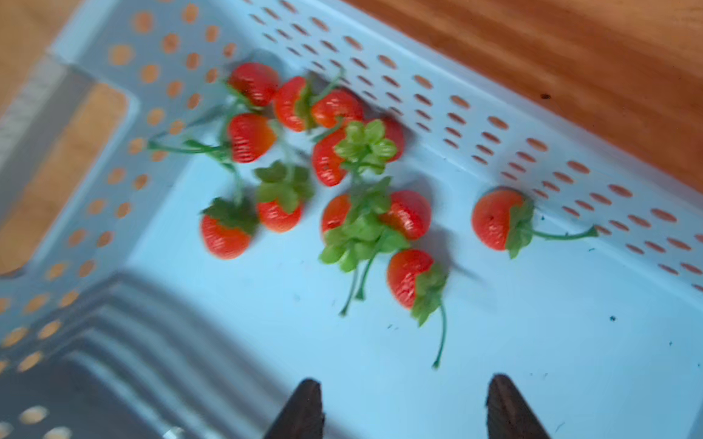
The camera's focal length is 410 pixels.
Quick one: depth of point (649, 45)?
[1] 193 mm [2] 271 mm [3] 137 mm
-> 1
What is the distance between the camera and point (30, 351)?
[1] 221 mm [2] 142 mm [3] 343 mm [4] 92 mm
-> 1
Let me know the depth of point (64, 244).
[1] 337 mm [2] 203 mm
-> 2
